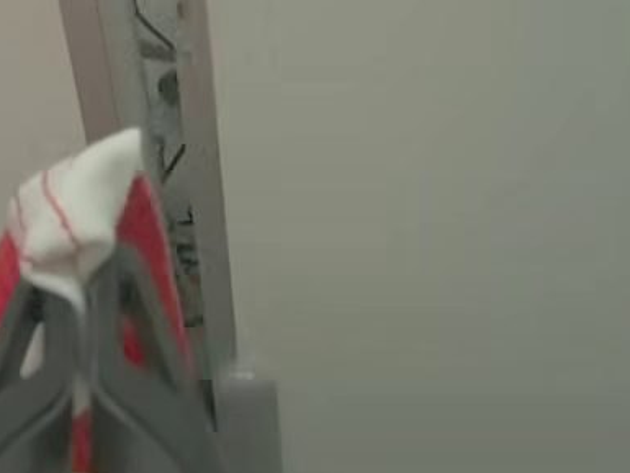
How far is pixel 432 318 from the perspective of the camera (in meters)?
0.515

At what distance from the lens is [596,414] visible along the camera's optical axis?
0.552 m

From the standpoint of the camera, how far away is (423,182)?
0.462 m

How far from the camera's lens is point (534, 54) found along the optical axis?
42.3 cm

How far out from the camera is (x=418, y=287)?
1.649 ft

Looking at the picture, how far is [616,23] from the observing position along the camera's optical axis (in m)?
0.415

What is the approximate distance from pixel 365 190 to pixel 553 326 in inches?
5.37

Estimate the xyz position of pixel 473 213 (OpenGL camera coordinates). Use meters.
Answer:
(0.080, 0.013, -0.473)

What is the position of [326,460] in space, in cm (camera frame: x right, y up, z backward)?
(0.5, -15.0, -57.4)

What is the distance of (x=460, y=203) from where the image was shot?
0.469 meters

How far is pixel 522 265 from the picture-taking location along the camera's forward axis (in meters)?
0.493

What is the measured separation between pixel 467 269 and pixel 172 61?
8.01 inches

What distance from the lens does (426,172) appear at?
1.506 feet

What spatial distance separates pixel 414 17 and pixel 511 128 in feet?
0.252

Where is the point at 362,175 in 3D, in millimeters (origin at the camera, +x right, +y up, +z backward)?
(23, 33, -460)
